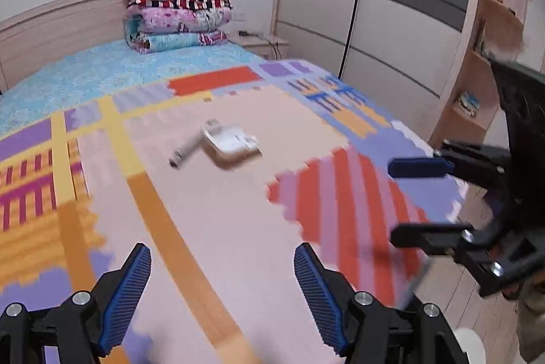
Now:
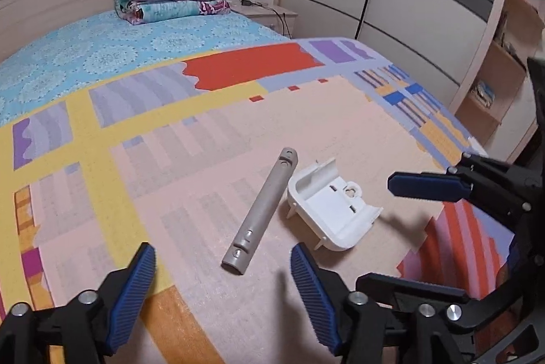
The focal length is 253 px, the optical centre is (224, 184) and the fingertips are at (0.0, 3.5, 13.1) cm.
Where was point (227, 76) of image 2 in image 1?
[193, 88]
